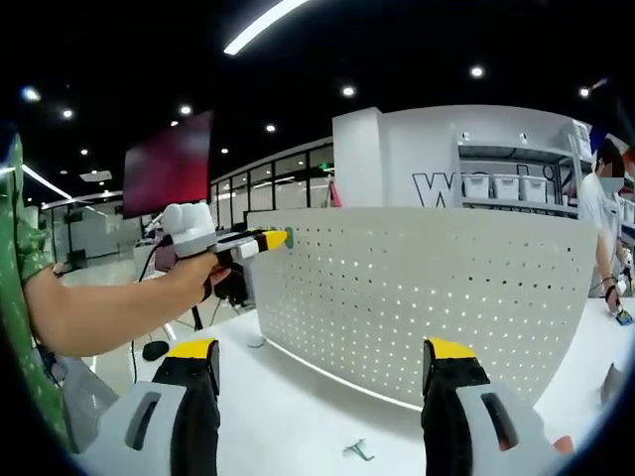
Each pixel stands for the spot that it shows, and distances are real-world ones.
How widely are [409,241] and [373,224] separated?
60 mm

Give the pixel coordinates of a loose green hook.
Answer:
[357,451]

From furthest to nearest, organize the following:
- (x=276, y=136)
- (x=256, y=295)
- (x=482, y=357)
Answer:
(x=276, y=136)
(x=256, y=295)
(x=482, y=357)

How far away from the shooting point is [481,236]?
0.678 feet

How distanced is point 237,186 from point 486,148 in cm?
552.4

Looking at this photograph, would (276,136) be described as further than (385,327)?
Yes

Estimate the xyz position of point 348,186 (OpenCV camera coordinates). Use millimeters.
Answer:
(374, -791, 2759)

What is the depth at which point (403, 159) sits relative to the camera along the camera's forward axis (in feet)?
8.146

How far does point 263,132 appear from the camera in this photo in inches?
148.21

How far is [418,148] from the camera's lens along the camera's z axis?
2.318 m

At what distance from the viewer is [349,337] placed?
364mm

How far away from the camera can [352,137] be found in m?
2.583

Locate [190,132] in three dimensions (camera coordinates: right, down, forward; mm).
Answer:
(-478, -414, 577)

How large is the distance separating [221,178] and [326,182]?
371.9 centimetres

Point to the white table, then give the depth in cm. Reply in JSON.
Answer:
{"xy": [288, 407], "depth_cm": 32.1}

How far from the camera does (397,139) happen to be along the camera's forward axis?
2475 millimetres

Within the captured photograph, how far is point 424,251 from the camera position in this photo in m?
0.261

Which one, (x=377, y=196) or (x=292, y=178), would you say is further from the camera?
(x=292, y=178)

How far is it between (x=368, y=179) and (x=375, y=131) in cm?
67.3
